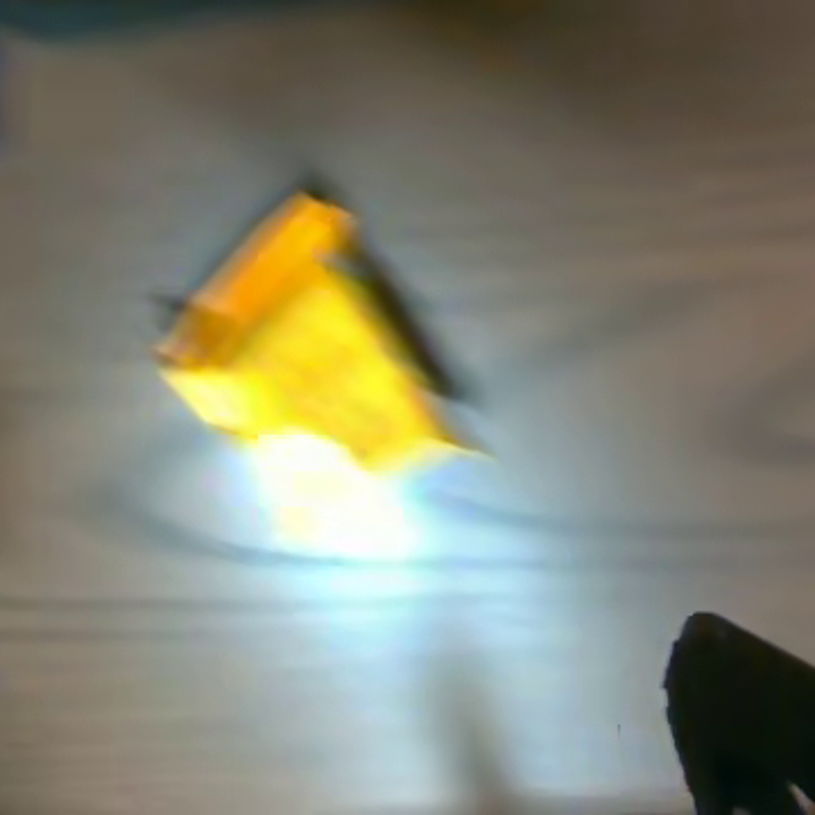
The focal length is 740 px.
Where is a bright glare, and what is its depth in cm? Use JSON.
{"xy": [322, 496], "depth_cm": 20.0}
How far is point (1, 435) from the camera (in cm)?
23.3
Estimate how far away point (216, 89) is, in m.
0.191
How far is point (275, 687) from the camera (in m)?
0.261
